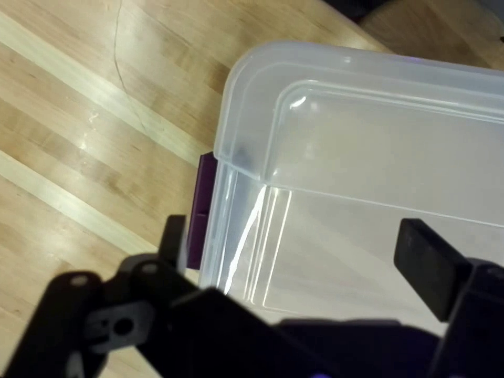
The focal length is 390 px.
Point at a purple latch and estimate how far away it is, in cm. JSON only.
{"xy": [198, 221], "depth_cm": 29.9}
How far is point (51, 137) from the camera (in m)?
0.42
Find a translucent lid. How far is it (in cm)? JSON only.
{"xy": [370, 139], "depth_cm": 24.3}
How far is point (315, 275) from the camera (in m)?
0.44
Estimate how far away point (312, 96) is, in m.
0.24
